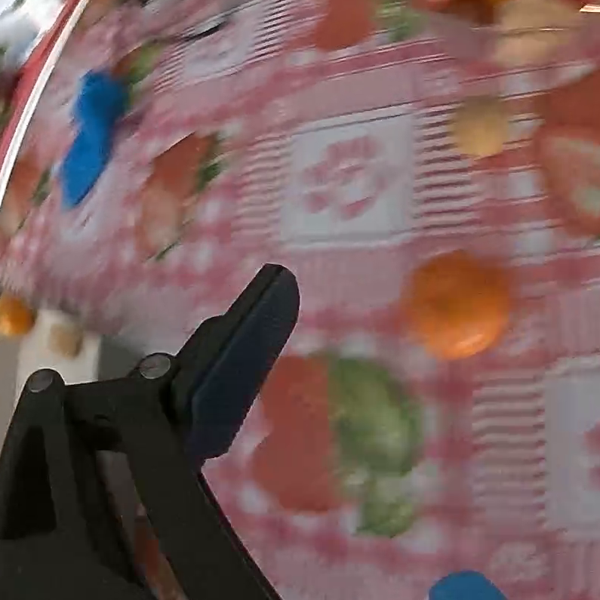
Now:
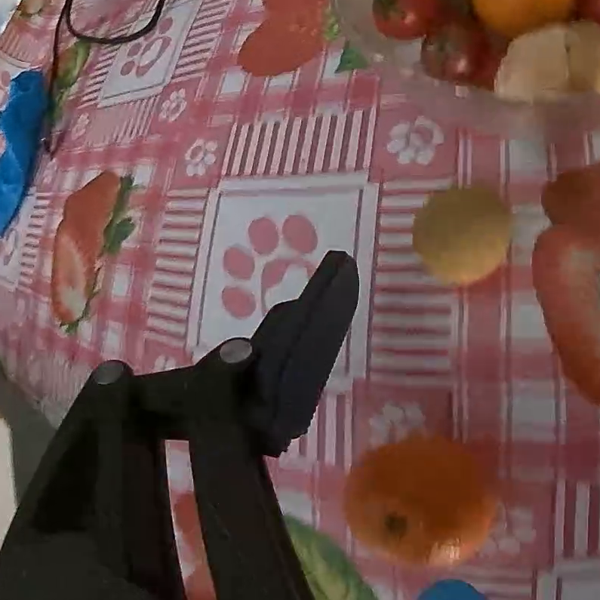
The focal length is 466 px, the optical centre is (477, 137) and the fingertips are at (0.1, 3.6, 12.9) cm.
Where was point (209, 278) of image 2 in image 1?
[292, 190]
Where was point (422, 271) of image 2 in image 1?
[455, 159]
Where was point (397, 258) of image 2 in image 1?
[438, 153]
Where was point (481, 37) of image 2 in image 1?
[485, 8]
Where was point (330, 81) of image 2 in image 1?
[382, 49]
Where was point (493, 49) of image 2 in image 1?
[494, 15]
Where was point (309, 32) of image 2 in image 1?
[362, 17]
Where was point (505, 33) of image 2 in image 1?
[500, 5]
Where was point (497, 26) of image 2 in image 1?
[495, 0]
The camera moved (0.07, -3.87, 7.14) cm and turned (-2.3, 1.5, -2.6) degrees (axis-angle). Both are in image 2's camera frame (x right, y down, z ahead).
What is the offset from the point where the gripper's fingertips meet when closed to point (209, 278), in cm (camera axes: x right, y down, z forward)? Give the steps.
Same point in image 1: (292, 190)
Lens distortion: too large to triangulate
Depth by eye ≈ 14.6 cm
Right of the camera ≈ -9.9 cm
Down from the camera ≈ 5.2 cm
From the fingertips = (right, down, depth) - fingertips = (-9.9, 5.2, 14.6) - (0.1, 3.6, 12.9) = (-10.0, 1.6, 1.7) cm
Between the fingers? no
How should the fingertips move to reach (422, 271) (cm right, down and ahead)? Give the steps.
Same point in image 1: (455, 159)
Lens distortion: small
Corrected for the turn = (455, 159) rotated by (2.3, -1.5, 2.6) degrees = (442, 139)
Parallax in y = 139 - 271 = -132 px
Pixels from centre = 139 - 137 = 2 px
Depth = (focal length * move down - pixels from centre * move ahead) / parallax = (466 * (-3.87) - 2 * 7.14) / (-132) = (-1803.42 - 14.28) / (-132) = -1817.7 / (-132) = 13.8 cm
Right of the camera ≈ -1.7 cm
Down from the camera ≈ 4.1 cm
From the fingertips = (right, down, depth) - fingertips = (-1.7, 4.1, 13.8) - (0.1, 3.6, 12.9) = (-1.8, 0.5, 0.9) cm
Between the fingers? maybe
